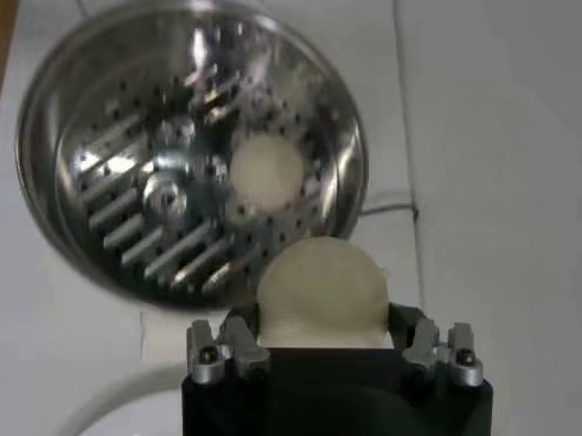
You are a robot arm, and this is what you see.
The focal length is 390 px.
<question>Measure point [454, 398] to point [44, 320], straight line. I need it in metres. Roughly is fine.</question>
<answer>0.50 metres</answer>
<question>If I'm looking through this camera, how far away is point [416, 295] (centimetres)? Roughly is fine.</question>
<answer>60 centimetres</answer>
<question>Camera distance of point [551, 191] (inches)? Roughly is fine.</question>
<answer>28 inches</answer>
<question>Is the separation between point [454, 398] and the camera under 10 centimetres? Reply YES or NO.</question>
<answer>NO</answer>
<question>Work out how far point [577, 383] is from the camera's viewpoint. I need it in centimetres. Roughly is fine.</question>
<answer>62 centimetres</answer>
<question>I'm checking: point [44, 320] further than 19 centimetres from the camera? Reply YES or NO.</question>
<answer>YES</answer>
